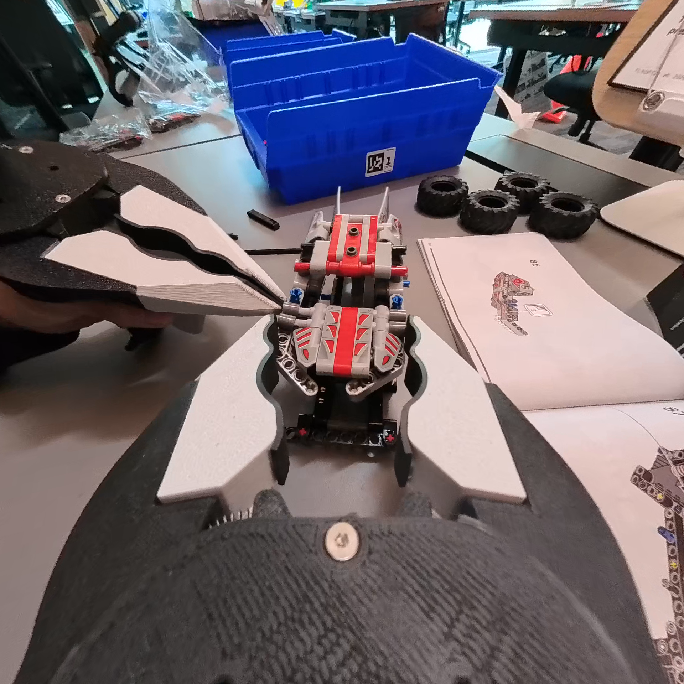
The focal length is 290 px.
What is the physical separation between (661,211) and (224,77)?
80.1 cm

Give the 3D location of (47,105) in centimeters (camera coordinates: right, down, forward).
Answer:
(-95.1, -76.2, 92.7)

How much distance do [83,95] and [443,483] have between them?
3398 millimetres

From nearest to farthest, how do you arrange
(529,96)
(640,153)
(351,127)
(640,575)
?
1. (640,575)
2. (351,127)
3. (640,153)
4. (529,96)

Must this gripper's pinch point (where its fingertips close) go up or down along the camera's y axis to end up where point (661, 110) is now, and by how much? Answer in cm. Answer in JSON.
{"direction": "up", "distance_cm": 15.7}

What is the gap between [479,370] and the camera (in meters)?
0.192

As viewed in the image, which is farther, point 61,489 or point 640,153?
point 640,153

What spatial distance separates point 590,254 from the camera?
274mm

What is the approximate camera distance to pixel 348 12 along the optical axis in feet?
8.634

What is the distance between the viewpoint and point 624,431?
15.4 cm

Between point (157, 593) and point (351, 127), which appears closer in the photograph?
point (157, 593)

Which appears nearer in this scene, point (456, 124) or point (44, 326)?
point (44, 326)

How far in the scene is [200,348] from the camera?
0.745 ft

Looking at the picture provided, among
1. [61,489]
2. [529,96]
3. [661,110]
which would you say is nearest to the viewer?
[61,489]

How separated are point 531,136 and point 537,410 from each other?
522 millimetres

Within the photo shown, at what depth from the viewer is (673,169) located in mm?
596

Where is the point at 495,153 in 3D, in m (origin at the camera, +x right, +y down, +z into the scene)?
(0.234, -0.288, 0.438)

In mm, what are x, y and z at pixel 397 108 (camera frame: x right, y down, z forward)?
(61, -259, 318)

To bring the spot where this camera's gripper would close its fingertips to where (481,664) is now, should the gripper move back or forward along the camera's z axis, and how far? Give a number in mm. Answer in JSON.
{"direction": "back", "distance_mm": 115}

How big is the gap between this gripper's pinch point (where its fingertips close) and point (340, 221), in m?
0.053

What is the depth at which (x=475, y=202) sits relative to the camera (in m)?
0.298

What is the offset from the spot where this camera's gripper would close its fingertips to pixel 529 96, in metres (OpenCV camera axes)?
(1.337, -1.742, 1.897)

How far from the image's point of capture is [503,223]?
0.292 metres

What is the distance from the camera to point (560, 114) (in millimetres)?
2461

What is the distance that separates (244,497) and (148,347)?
21.3cm

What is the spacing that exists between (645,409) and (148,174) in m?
0.312

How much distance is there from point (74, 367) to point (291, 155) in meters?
0.289
